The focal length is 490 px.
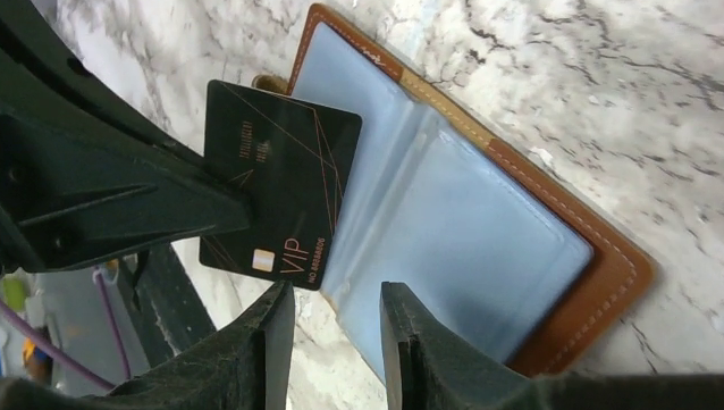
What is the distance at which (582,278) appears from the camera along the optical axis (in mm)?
129

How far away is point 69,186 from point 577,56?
172 mm

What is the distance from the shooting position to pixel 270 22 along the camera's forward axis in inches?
9.37

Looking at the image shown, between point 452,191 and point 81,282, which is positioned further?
point 81,282

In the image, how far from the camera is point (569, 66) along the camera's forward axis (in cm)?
13.3

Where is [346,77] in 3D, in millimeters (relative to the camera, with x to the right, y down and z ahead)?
(-6, -47, 185)

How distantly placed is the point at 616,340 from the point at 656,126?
0.055 metres

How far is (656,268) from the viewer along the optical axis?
12.0 cm

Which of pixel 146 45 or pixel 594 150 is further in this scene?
pixel 146 45

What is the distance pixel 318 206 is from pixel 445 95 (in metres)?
0.064

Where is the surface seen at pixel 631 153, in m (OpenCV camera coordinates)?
(0.067, -0.013, 0.123)

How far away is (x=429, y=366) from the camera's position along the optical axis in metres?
0.081

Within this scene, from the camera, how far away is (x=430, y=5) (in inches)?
6.55

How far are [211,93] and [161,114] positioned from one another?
0.206 m

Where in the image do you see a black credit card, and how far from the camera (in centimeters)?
(279, 186), 18.8 centimeters

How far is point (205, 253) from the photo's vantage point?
0.208 metres

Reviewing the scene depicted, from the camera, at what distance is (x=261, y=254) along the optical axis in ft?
0.668

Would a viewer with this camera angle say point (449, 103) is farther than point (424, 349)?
Yes
